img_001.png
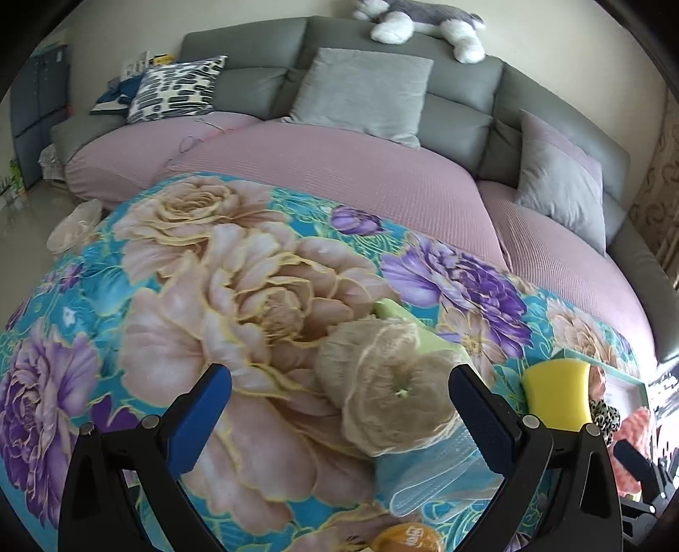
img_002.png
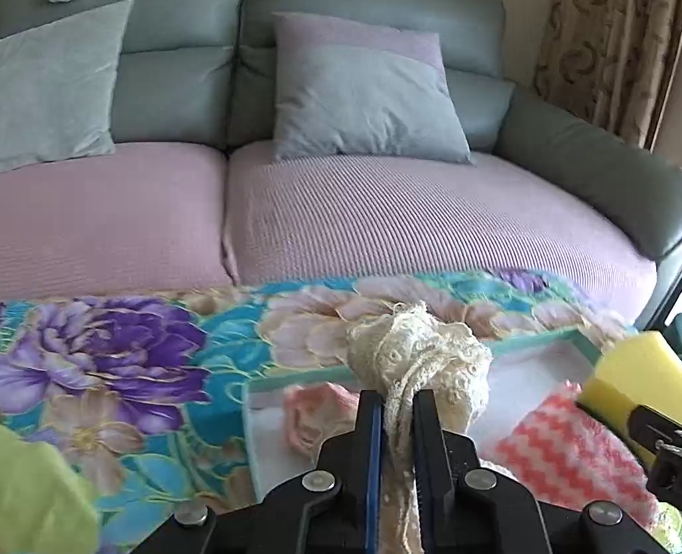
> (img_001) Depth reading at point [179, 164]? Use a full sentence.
Point [179, 164] appears at a camera distance of 0.435 m.
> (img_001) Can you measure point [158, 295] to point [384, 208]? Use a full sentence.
The distance separating point [158, 295] and point [384, 208] is roughly 0.320 m.
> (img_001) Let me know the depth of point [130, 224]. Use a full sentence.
The camera sees point [130, 224] at a depth of 0.250 m.
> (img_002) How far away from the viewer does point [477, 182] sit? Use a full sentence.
The distance between the camera and point [477, 182] comes out to 0.698 m.
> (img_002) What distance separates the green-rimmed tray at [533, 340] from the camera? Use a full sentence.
From where the picture was taken, the green-rimmed tray at [533, 340] is about 0.310 m away.
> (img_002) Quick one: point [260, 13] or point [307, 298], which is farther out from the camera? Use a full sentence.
Measured from the camera, the farther of point [307, 298] and point [260, 13] is point [260, 13].
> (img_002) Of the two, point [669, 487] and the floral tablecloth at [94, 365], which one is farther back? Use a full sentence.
Given point [669, 487] and the floral tablecloth at [94, 365], the farther one from the lens is the floral tablecloth at [94, 365].
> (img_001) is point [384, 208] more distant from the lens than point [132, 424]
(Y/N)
Y
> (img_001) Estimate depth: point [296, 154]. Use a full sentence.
The camera sees point [296, 154] at a depth of 0.459 m.
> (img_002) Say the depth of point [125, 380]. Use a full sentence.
Looking through the camera, point [125, 380] is about 0.263 m away.
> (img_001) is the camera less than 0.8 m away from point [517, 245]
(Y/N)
Y
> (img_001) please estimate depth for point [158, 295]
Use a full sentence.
The range from the camera to point [158, 295] is 0.198 m.
